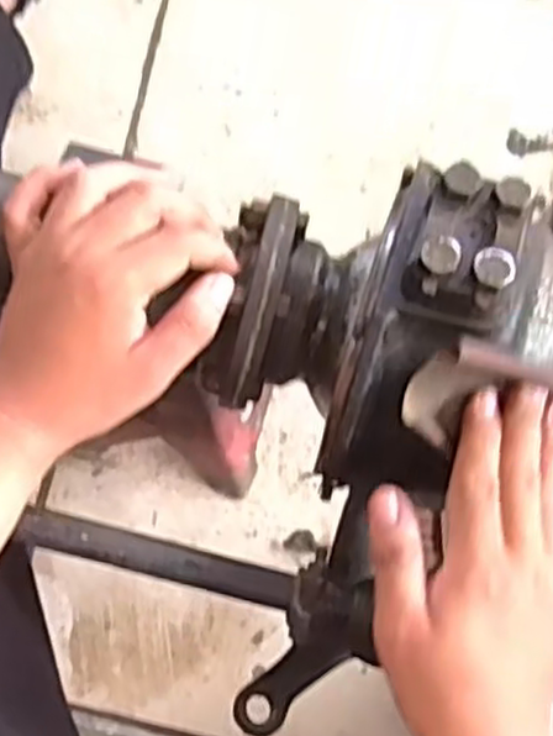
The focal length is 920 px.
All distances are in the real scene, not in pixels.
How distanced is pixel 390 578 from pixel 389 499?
0.038m

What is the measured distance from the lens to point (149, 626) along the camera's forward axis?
30.89 inches

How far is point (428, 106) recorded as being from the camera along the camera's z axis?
90.0 cm

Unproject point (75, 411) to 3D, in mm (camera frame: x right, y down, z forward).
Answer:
(-101, 23, 450)

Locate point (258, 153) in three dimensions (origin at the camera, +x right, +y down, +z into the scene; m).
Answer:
(-0.019, -0.196, 0.876)

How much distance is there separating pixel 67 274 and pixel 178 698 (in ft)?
1.543

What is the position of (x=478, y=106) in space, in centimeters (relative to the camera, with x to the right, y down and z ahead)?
(18.5, -24.0, 90.4)

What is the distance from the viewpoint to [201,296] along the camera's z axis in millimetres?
462

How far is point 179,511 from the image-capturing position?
31.81 inches

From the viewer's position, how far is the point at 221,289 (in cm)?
46.9

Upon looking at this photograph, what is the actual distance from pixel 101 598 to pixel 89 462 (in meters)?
0.121

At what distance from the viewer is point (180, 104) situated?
877 mm

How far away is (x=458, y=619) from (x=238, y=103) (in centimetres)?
60.2

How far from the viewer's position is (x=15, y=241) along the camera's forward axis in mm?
471

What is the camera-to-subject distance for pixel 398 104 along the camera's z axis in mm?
894

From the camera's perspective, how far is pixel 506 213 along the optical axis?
0.455m
